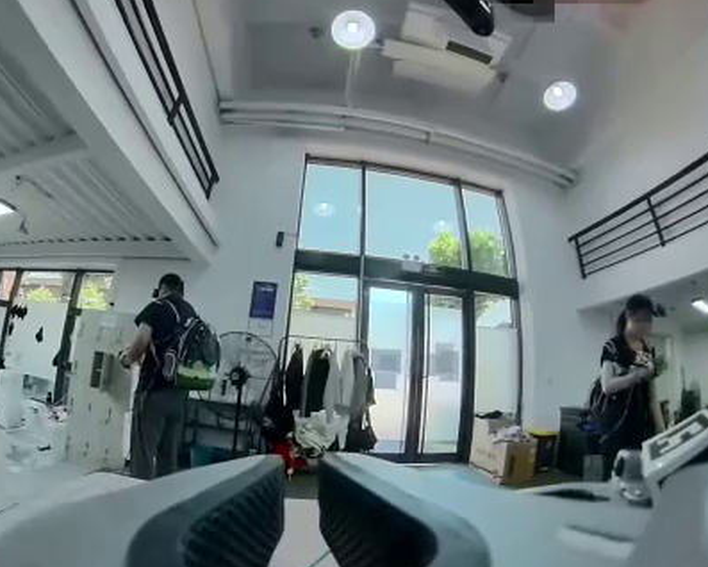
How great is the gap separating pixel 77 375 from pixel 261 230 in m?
2.822

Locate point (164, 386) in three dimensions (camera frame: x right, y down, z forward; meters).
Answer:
(-1.116, 0.591, 1.262)

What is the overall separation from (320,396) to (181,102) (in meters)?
3.310

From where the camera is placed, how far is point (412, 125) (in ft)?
12.335

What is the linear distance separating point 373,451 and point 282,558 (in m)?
3.059

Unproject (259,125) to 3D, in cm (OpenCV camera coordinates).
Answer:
(-139.5, -256.3, 387.7)

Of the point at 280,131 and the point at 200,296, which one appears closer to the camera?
the point at 200,296

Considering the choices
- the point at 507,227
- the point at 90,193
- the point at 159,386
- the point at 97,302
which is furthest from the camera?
the point at 507,227

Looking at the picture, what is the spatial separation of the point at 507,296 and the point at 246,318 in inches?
148.82

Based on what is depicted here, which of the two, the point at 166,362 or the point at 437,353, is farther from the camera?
the point at 437,353

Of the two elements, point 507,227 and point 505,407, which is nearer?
point 505,407

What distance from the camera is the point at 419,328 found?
11.805ft

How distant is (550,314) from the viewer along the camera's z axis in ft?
12.562

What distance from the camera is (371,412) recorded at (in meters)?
3.126

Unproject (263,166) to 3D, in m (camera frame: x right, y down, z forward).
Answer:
(-1.243, -1.714, 3.623)

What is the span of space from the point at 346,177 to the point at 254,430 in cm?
376.3

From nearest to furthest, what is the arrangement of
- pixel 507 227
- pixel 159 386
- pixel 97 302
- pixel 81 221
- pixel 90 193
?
pixel 159 386 < pixel 90 193 < pixel 81 221 < pixel 97 302 < pixel 507 227

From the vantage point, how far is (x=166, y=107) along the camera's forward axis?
75.74 inches

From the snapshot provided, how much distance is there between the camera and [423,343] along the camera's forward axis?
3540 millimetres

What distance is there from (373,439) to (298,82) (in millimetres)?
5259

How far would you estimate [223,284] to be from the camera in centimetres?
295.7

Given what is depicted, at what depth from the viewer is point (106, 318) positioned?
2150 mm

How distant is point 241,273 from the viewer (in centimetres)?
304.7
